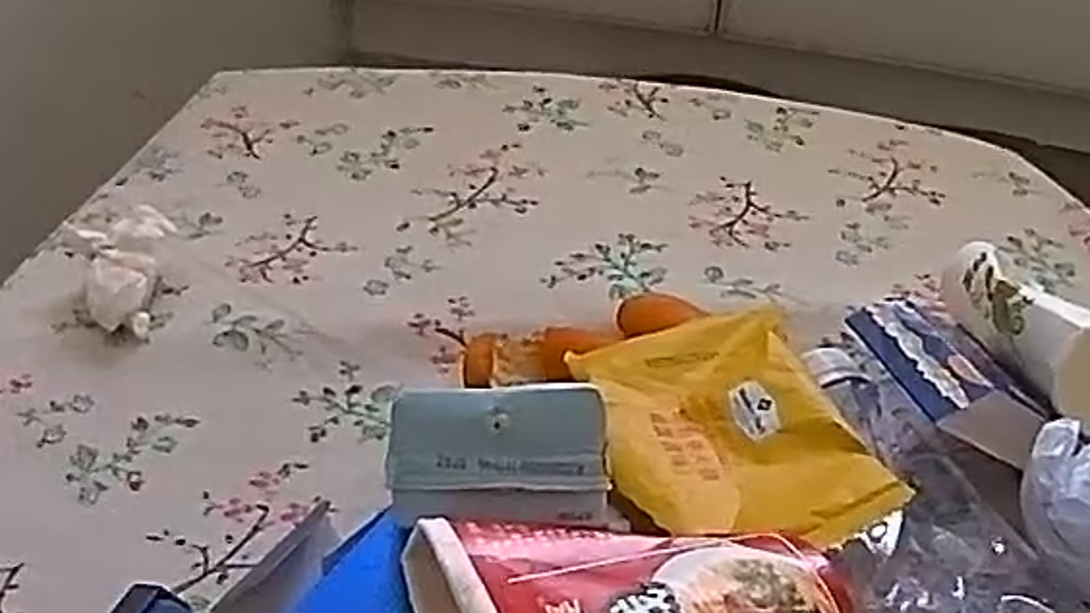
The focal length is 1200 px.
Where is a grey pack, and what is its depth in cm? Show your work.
Location: (495, 459)
Edge pixels: (387, 454), (603, 454)
Size in pixels = 603 - 387 = 216 px
True size ≈ 5.2 cm
Depth = focal length * true size / size in pixels = 1200 * 5.2 / 216 = 28.9 cm
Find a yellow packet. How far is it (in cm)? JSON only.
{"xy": [737, 430], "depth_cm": 36.7}
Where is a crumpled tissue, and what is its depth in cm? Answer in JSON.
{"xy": [118, 265], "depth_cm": 43.5}
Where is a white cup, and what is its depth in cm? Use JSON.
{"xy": [1056, 333], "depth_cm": 40.4}
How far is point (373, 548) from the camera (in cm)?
31.2
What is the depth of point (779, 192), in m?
0.559
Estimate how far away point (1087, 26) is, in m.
1.121
